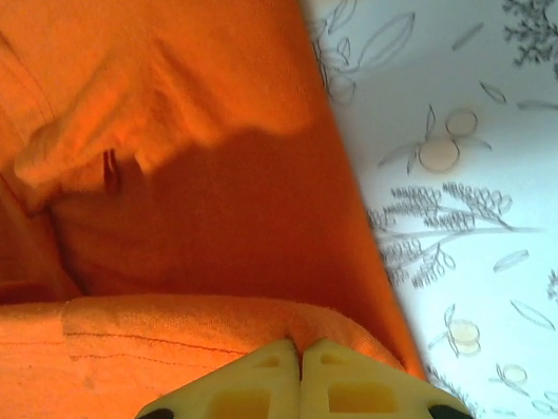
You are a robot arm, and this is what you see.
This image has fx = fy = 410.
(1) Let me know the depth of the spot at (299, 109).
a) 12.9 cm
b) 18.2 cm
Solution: a
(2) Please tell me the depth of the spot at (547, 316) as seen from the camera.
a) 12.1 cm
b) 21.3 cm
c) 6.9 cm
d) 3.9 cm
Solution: a
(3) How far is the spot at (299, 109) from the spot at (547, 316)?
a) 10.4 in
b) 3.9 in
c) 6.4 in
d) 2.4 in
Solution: b
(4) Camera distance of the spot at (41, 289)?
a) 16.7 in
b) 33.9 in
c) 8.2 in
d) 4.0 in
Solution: c
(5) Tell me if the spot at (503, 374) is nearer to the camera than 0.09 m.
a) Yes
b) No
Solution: b
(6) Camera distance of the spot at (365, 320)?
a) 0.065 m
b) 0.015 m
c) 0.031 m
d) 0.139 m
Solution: d
